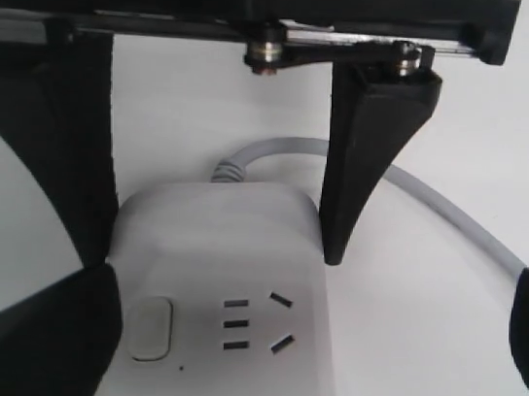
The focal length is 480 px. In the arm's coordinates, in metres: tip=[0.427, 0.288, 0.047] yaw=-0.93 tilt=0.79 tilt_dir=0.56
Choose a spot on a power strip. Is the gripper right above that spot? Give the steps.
Power strip: pixel (224, 361)
Where the gripper would land: (302, 344)
Error right in the image ~ -0.024 m
Error up in the image ~ -0.006 m
Image right, in the arm's axes = (cos(yaw), sin(yaw)) = (cos(-0.93), sin(-0.93)) = (0.598, -0.802)
Image up, in the arm's axes = (-sin(yaw), cos(yaw)) = (0.802, 0.598)
Move = error right * image right + error up * image up = -0.024 * (0.598, -0.802) + (-0.006) * (0.802, 0.598) = (-0.019, 0.016) m
Goal = tip + move = (0.427, 0.288) + (-0.019, 0.016) = (0.408, 0.304) m
Length of the move = sqrt((-0.019)**2 + 0.016**2) = 0.025 m
Lined up (within 0.02 m)? 0.025 >= 0.02, so no
